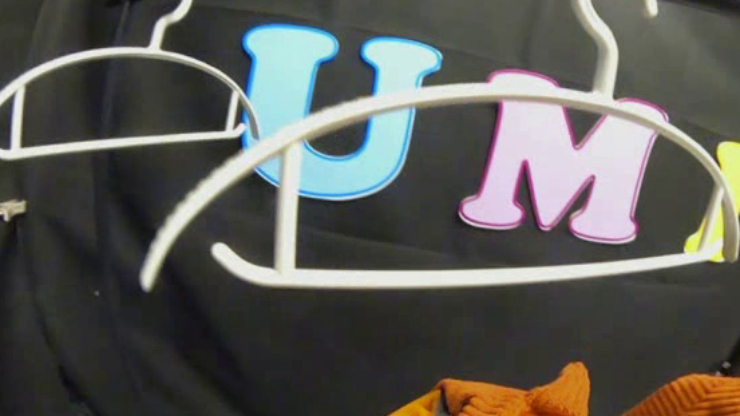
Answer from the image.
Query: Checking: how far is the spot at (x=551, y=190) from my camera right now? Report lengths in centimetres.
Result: 68.7
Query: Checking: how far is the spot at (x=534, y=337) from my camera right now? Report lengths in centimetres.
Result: 76.8
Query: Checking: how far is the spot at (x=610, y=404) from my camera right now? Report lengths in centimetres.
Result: 82.7
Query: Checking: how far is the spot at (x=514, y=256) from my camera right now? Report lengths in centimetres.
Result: 73.2
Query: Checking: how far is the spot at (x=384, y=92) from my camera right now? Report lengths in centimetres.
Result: 67.8
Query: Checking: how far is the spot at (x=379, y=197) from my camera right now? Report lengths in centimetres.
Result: 72.4
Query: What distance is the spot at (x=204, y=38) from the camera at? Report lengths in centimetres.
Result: 66.5
